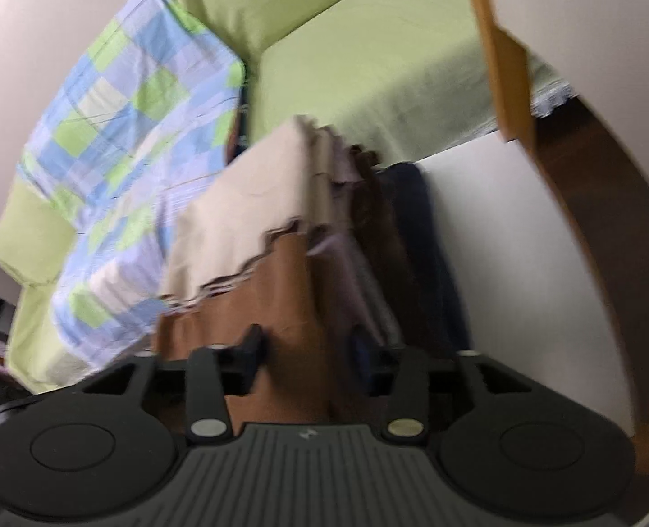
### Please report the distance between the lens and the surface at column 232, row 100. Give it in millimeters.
I'd say 737 mm.

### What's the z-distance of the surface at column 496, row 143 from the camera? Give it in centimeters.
Roughly 32.6 cm from the viewpoint.

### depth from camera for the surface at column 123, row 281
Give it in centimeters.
It's about 70.6 cm away.

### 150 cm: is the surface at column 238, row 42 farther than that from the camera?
No.

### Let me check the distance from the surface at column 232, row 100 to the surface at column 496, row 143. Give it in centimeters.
About 64.1 cm, straight-line.

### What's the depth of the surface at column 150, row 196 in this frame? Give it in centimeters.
Approximately 69.5 cm.

